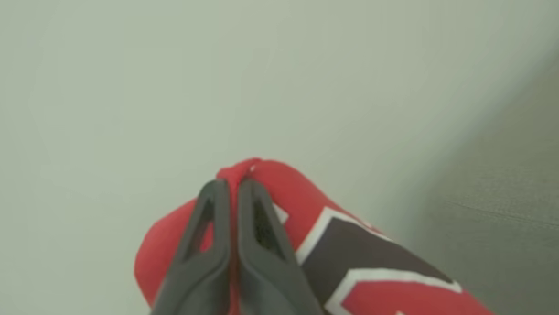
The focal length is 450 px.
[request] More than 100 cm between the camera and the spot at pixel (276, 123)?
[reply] no
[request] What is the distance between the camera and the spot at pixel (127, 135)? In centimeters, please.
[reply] 48.8 cm
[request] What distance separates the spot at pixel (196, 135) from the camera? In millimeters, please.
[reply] 538 mm
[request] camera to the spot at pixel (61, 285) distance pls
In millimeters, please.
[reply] 472 mm
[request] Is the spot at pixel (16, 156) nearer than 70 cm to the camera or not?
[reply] yes
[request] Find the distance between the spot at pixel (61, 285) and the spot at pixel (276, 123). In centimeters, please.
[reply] 32.6 cm
